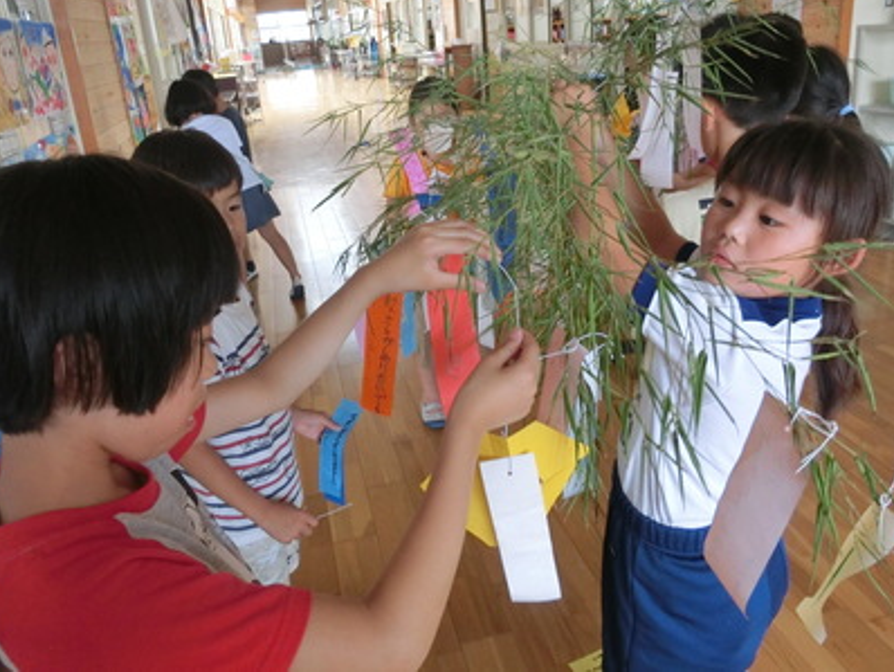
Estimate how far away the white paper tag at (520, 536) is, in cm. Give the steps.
Opposite edges: (505, 456), (538, 603)
Actual size ≈ 14.5 cm
Size in pixels = sqrt((538 - 505)^2 + (603 - 456)^2) = 151 px
Focal length ≈ 690 px
Distance = focal length * actual size / size in pixels = 690 * 14.5 / 151 = 66.3 cm
